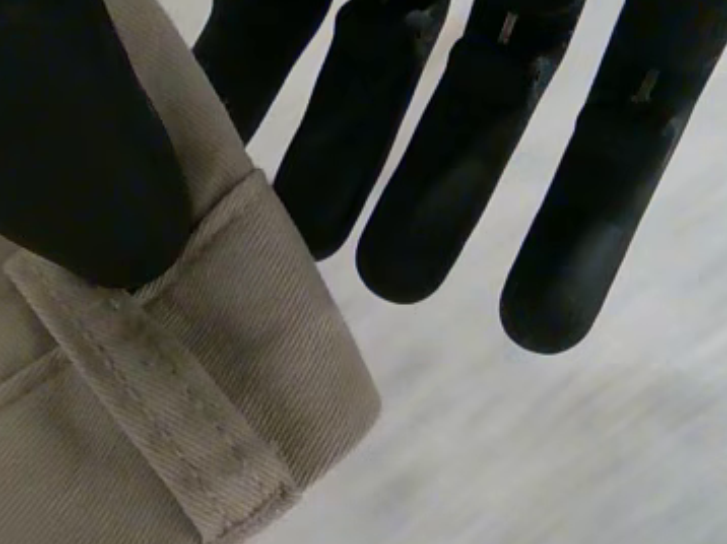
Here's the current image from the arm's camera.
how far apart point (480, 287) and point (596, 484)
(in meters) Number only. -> 0.157
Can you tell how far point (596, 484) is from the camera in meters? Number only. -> 0.541
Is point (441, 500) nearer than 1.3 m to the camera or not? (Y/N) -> Y
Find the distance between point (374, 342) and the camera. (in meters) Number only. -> 0.580
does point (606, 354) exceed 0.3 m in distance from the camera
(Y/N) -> Y
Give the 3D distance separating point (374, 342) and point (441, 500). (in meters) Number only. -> 0.120
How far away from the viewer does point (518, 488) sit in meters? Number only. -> 0.541
